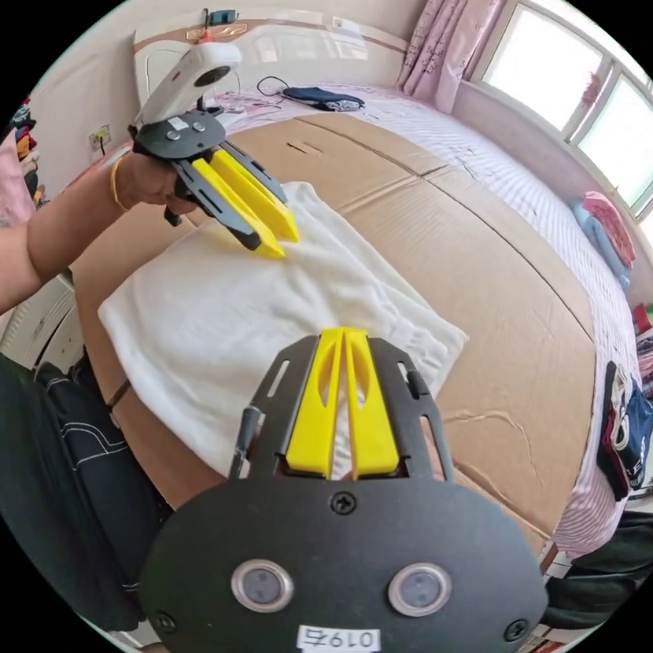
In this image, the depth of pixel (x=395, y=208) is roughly 53 cm.
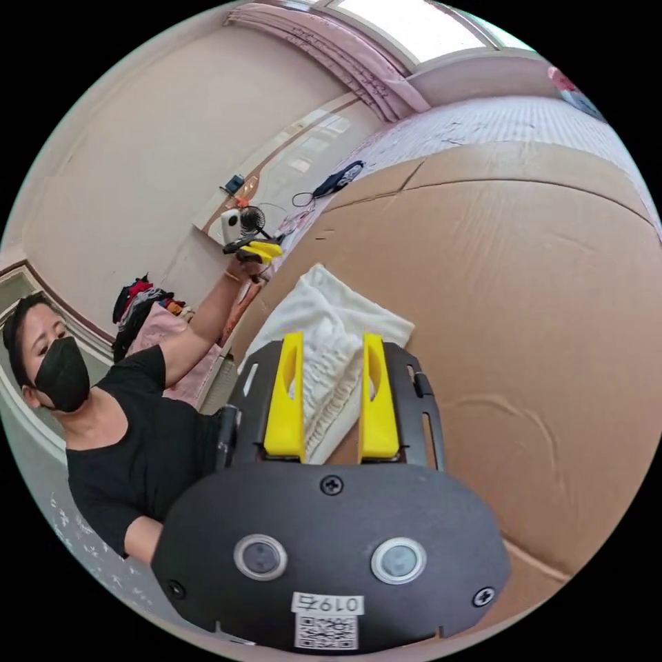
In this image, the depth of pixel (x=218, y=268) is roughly 183 cm.
